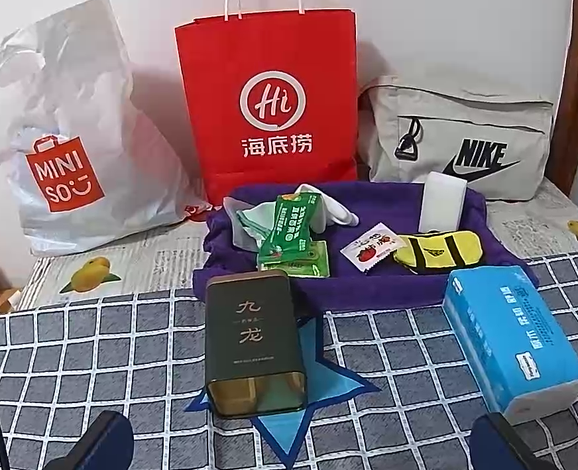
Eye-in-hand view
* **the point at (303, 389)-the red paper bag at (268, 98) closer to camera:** point at (303, 389)
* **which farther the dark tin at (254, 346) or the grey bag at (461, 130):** grey bag
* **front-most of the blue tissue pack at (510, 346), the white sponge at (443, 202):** blue tissue pack
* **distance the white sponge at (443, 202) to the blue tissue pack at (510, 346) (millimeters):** 229
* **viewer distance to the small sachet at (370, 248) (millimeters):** 468
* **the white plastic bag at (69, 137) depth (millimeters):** 418
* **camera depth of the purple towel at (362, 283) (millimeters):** 402
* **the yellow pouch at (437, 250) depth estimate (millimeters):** 463
